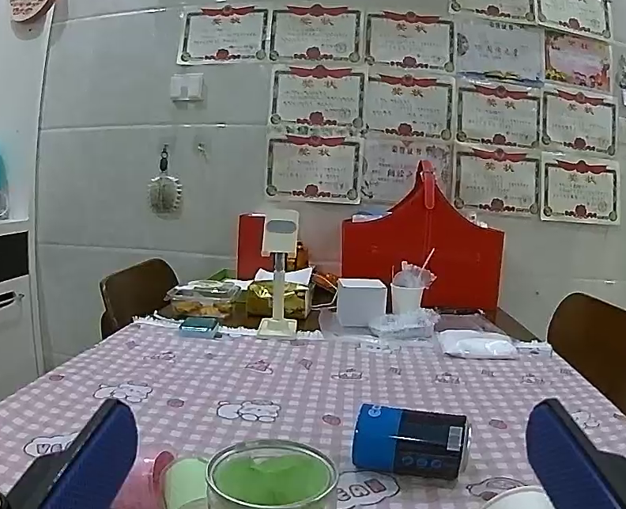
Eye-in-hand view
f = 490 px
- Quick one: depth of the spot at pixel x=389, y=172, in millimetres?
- 1390 millimetres
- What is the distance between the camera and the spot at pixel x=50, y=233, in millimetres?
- 1520 millimetres
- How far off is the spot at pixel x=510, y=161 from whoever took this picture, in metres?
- 1.349 metres
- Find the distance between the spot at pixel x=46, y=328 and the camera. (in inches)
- 61.7 inches
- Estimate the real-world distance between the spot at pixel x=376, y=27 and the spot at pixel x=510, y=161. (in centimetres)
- 56.5 centimetres
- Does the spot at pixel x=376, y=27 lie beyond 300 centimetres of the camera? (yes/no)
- No
